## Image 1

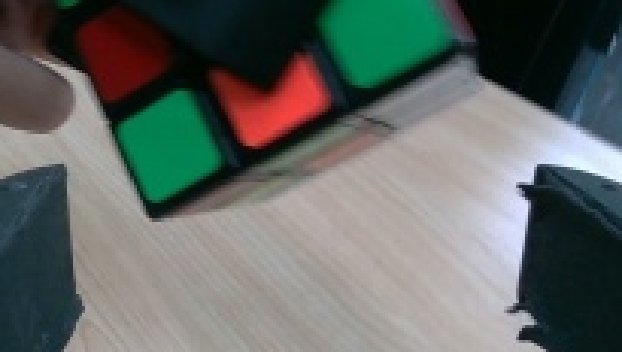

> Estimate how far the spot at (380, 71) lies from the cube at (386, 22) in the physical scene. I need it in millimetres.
7 millimetres
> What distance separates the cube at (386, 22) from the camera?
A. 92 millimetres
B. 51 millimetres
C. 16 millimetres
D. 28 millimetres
A
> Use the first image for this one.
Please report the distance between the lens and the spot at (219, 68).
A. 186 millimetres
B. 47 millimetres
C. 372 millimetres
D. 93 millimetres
D
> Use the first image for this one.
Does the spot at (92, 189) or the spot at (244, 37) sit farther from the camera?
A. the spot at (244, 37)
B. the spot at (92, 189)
B
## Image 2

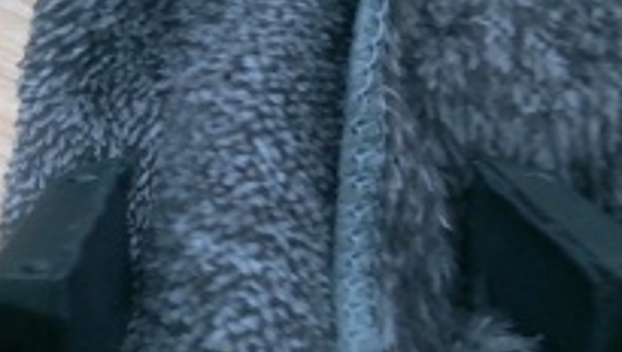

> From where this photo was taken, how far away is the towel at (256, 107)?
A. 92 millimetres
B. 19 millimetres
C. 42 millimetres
A
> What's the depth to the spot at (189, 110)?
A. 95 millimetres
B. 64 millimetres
A
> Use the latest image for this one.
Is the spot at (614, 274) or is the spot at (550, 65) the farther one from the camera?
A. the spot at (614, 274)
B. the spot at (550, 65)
B
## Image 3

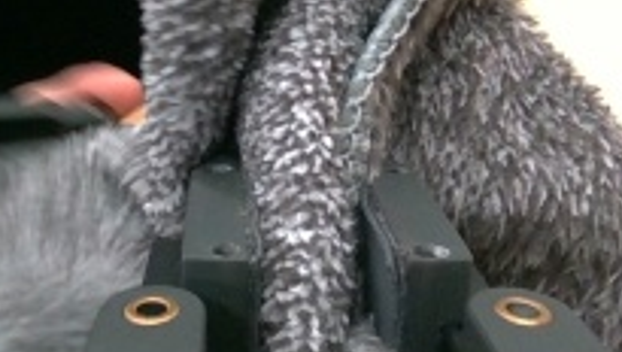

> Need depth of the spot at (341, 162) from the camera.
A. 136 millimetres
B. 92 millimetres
B
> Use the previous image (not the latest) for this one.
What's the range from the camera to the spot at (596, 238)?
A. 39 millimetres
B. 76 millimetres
B
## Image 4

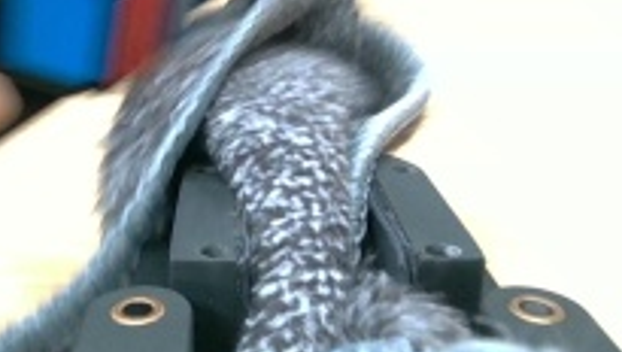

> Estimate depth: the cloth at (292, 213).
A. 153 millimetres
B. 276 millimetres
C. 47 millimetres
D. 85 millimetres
D
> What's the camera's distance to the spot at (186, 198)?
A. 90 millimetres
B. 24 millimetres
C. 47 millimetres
A
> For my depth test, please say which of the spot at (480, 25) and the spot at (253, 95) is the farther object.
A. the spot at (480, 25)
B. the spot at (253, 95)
A
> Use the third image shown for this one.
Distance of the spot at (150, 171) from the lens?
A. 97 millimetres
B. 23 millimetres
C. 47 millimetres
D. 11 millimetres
A
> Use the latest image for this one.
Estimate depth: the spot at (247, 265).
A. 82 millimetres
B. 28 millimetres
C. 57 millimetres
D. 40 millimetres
A
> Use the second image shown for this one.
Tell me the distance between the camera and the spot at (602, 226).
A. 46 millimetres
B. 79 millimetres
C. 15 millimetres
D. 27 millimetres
B
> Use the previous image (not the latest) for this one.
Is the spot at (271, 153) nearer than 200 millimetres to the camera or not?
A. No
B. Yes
B
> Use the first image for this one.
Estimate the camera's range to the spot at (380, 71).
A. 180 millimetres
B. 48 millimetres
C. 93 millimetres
C
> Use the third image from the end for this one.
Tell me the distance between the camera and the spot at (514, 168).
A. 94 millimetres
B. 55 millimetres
A
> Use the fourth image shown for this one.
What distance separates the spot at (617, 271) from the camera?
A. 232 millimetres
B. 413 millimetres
A
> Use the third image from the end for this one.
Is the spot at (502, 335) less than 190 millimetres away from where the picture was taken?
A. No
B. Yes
B
